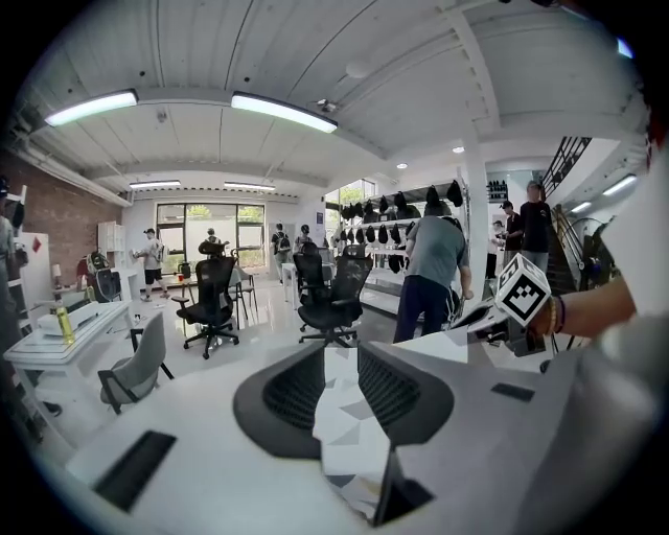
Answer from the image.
How far away does the surface at (349,322) sit from the point where this was shot?
Answer: Roughly 4.4 feet.
For the surface at (256,309) and the surface at (273,171), which is farther from the camera?
Answer: The surface at (273,171) is farther.
Of the surface at (367,226) and the surface at (320,315), which is a longer way from the camera?
Answer: I think the surface at (367,226).
Between the surface at (305,249) and the surface at (320,315), how far is it?
Answer: approx 2.5 feet
Can you see whether the surface at (445,229) or the surface at (305,249) is farther from the camera?
Answer: the surface at (305,249)
What distance separates the surface at (256,309) from the surface at (273,171)?
Answer: Somewhere around 9.5 feet.
What is the direct line distance between the surface at (445,229) and the surface at (349,322)?
Answer: It comes to 3.6 feet.
